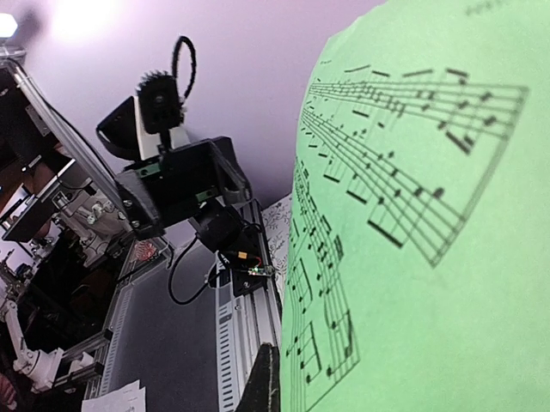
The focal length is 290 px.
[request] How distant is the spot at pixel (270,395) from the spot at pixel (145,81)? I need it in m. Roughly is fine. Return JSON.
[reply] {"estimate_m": 0.23}
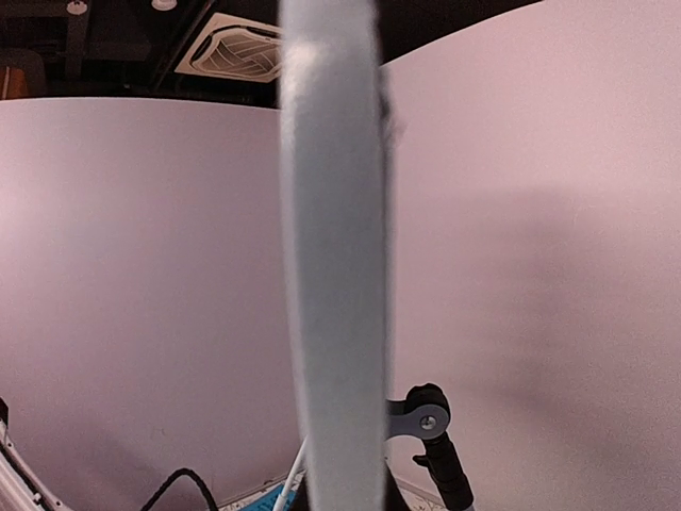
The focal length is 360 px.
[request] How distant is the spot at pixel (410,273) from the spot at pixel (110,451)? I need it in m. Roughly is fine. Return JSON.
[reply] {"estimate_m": 0.75}
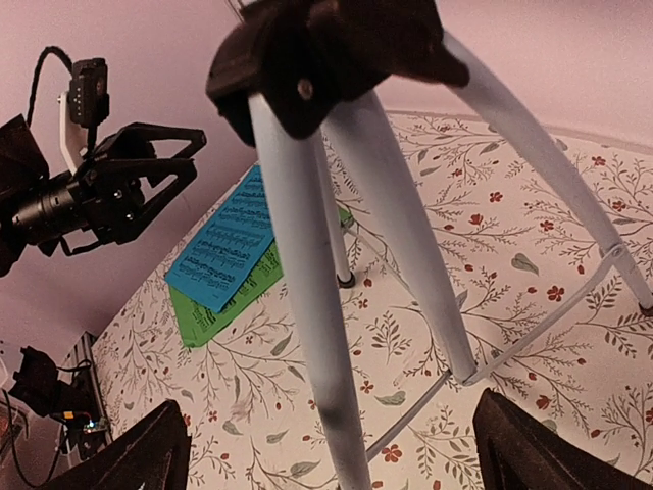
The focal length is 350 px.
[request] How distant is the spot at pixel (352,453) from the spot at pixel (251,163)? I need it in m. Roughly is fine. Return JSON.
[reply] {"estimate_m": 0.75}
